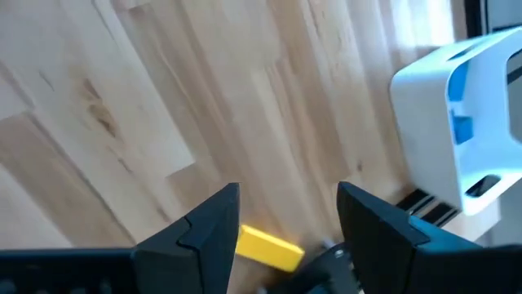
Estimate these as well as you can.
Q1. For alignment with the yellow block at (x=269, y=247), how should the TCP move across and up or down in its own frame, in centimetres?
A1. Left by 1 centimetre, then down by 16 centimetres.

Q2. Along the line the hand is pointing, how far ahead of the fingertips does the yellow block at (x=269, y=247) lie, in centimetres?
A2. 15 centimetres.

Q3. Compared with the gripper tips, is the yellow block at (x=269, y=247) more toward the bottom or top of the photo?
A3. The yellow block at (x=269, y=247) is nearer the bottom of the photo than the gripper tips.

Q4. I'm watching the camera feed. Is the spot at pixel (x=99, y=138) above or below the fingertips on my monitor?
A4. In the photo, the spot at pixel (x=99, y=138) is above the fingertips.

